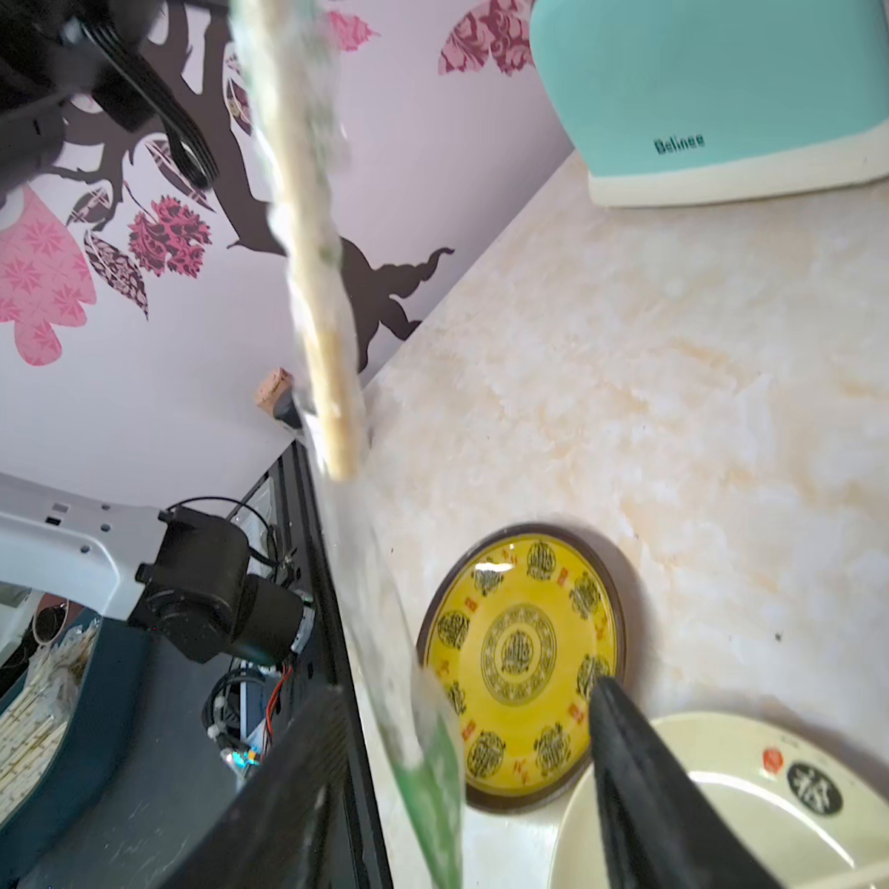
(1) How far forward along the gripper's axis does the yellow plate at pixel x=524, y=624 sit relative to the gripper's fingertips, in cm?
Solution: Around 16.7 centimetres forward.
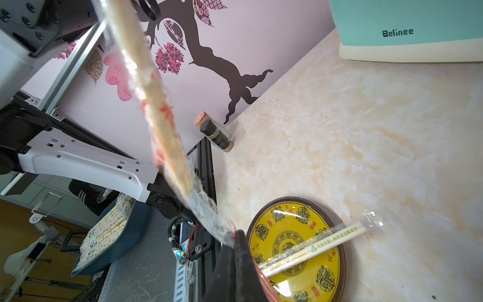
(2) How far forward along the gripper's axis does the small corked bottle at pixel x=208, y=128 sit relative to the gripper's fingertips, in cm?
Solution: Around 37.3 centimetres forward.
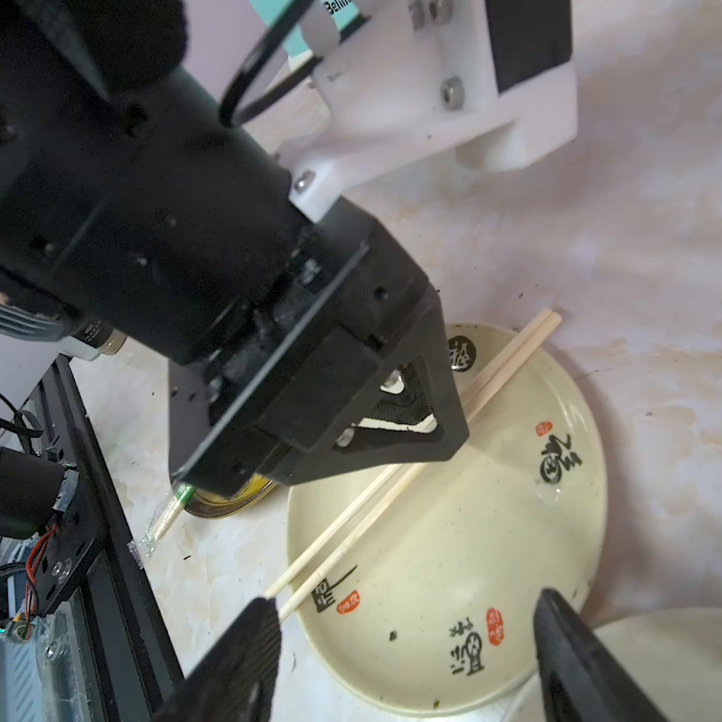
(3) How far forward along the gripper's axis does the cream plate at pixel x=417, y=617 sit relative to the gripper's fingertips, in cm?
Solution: Around 5.4 centimetres forward.
